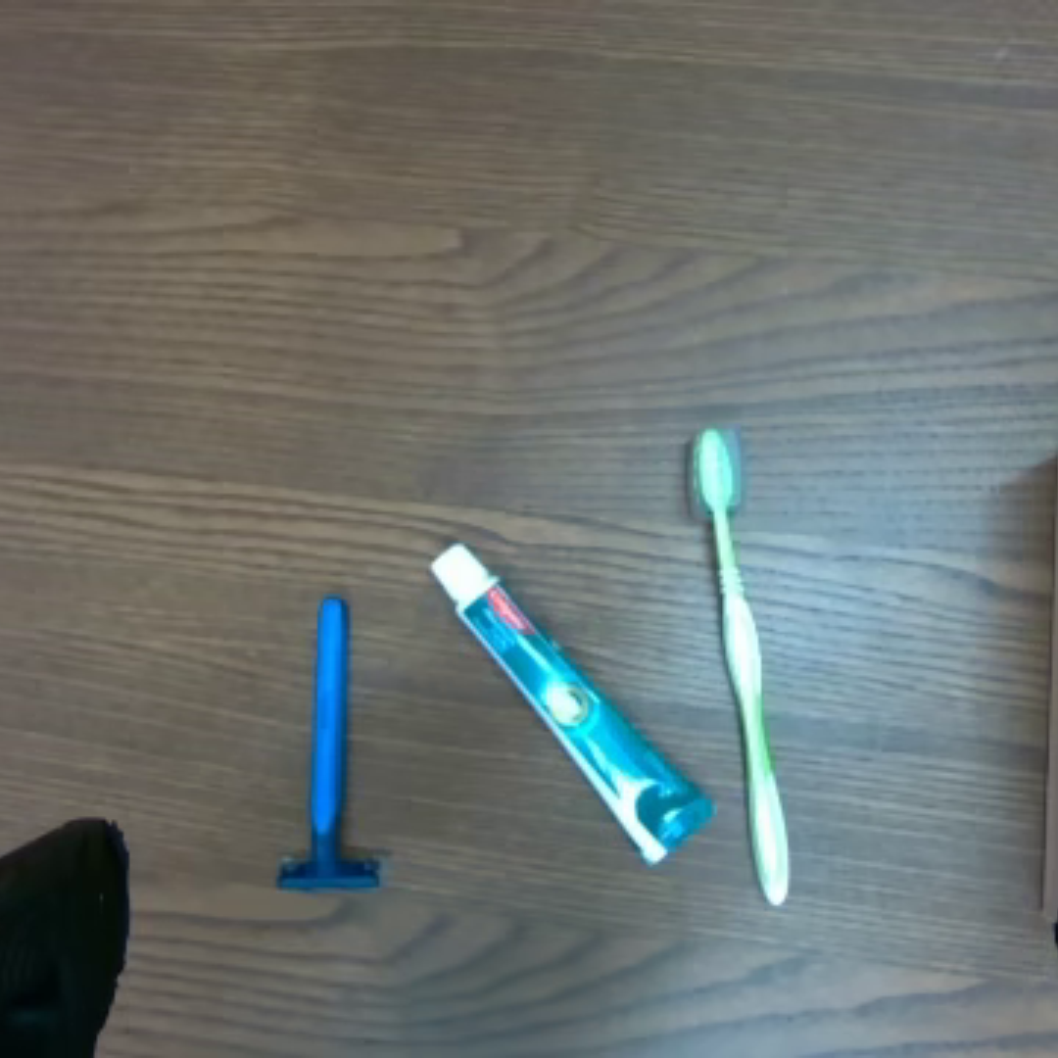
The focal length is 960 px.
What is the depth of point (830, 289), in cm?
40.9
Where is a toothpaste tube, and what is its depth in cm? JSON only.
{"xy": [574, 706], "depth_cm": 36.9}
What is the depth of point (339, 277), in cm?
41.7
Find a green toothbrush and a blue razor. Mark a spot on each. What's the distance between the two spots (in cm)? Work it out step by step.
Green toothbrush: pixel (745, 662), depth ~ 37.7 cm
Blue razor: pixel (330, 747), depth ~ 37.2 cm
Offset in the image plane ~ 16.5 cm
Depth offset = 37.7 - 37.2 = 0.5 cm
Straight-line distance = sqrt(offset in the image plane**2 + depth offset**2) = sqrt(16.5**2 + 0.5**2) = 16.5 cm
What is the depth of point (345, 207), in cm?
42.2
